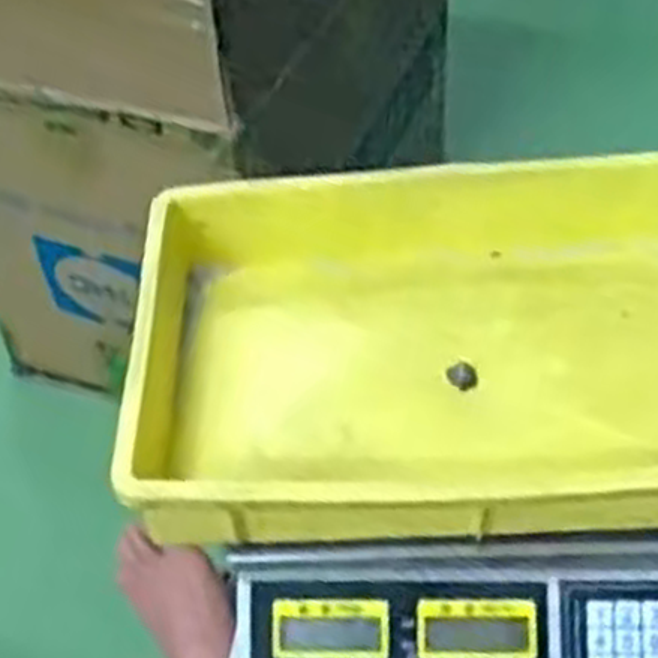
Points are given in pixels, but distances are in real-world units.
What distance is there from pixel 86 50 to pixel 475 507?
92.9 centimetres

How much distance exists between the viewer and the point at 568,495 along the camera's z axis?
0.567 metres

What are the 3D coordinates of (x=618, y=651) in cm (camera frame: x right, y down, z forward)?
(15.0, 16.7, 59.2)

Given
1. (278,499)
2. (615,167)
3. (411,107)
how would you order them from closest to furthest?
(278,499), (615,167), (411,107)

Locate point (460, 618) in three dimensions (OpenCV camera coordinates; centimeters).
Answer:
(7.0, 15.3, 60.1)

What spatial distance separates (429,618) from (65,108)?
0.642 metres

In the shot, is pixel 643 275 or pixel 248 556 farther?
pixel 643 275

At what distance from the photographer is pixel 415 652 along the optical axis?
599 millimetres

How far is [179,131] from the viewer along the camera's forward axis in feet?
3.322

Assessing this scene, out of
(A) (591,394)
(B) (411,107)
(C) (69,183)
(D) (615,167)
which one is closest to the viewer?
(A) (591,394)

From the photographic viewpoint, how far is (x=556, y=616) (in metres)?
0.596

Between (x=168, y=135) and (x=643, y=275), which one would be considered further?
(x=168, y=135)

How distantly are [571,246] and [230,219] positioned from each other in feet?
0.706

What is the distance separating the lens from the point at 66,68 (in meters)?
1.320

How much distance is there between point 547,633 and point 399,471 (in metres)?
0.117

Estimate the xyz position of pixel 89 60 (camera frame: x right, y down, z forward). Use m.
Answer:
(-0.274, -0.303, 1.349)

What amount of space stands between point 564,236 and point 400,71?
0.583m

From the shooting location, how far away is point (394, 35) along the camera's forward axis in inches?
48.54

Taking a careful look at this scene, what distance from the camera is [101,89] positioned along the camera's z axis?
54.11 inches

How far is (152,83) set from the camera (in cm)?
141.5

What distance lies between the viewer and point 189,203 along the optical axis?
2.334ft

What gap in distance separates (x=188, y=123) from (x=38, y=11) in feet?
1.196

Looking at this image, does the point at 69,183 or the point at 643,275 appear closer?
the point at 643,275
